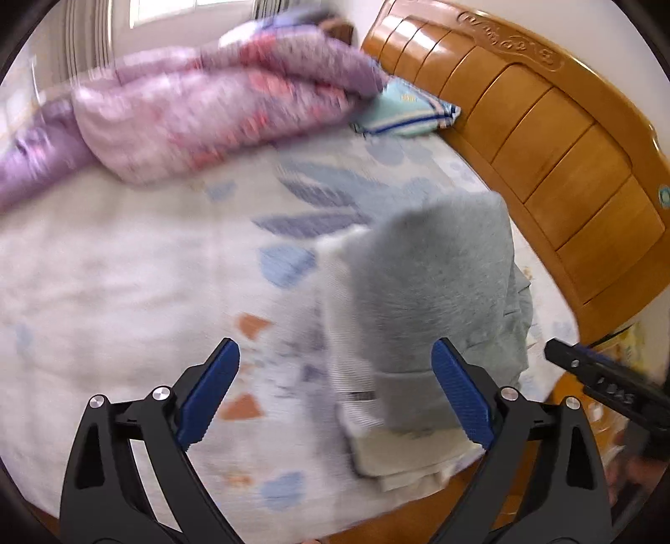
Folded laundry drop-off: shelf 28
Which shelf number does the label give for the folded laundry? The label gives shelf 28.
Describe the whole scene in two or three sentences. A wide-angle view shows a bed with a pale patterned sheet, a bunched-up floral quilt and a carved wooden headboard. Folded grey and cream fabric items are stacked near the edge of the bed. Two dark gripper jaws with blue pads reach in from the bottom of the view.
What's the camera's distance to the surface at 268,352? ~14 in
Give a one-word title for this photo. Bedroom
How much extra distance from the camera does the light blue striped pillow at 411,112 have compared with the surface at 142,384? ~19 in
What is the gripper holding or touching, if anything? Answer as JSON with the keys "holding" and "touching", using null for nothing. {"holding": null, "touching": null}
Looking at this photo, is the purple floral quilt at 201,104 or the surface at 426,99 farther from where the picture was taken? the surface at 426,99
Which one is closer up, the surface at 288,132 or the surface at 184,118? the surface at 184,118
